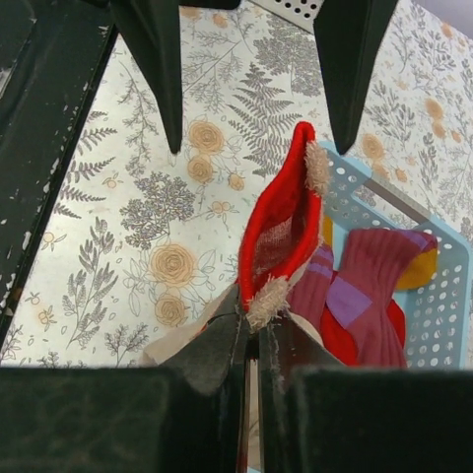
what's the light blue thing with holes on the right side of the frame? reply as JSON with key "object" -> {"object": "plastic basket"}
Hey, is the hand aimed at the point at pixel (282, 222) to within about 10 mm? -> no
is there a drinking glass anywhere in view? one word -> No
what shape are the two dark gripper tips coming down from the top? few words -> long, tapering to narrow tips
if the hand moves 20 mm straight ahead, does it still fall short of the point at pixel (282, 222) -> no
